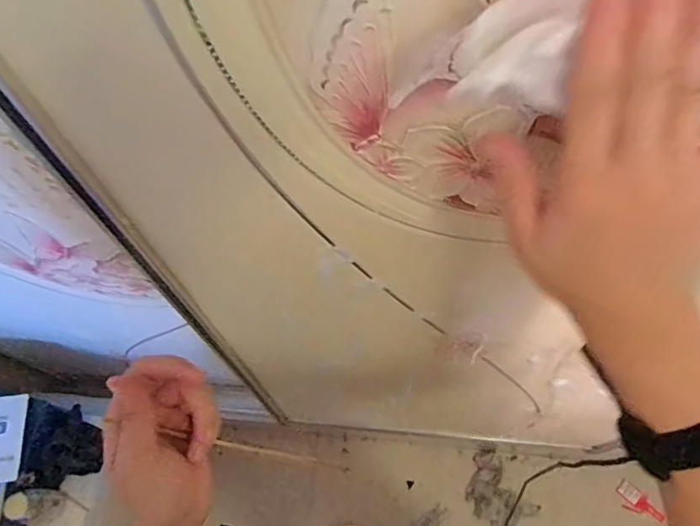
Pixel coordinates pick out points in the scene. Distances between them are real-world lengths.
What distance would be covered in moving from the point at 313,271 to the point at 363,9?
242 mm

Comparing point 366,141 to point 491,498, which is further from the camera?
point 491,498

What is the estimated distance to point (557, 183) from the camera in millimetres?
233

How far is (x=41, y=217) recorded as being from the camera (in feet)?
1.677

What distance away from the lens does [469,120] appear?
0.849 feet

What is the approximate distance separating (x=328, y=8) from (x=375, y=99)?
5.4 cm

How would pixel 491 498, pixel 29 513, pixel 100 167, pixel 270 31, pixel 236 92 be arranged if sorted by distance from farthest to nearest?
pixel 491 498 > pixel 29 513 > pixel 100 167 > pixel 236 92 > pixel 270 31

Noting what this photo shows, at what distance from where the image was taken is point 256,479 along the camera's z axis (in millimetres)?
1251

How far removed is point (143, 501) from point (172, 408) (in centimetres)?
5.6

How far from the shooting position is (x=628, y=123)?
214 mm

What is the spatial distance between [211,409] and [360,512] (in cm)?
110.1

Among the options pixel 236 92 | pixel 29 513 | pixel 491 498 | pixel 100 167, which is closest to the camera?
pixel 236 92

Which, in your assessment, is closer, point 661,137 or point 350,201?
point 661,137

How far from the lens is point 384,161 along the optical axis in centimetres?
29.2

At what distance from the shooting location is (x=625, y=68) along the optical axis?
0.674 feet

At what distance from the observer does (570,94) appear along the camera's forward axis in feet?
0.716

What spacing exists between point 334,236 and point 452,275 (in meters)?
0.103

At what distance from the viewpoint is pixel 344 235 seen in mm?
375

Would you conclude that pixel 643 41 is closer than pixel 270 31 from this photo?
Yes

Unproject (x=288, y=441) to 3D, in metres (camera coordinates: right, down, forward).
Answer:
(-0.157, 0.451, 1.290)

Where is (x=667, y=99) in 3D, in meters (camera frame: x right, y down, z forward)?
(0.124, -0.063, 0.207)

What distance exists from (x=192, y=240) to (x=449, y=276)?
0.202 meters

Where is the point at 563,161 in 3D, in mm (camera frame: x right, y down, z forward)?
(92, -43, 228)
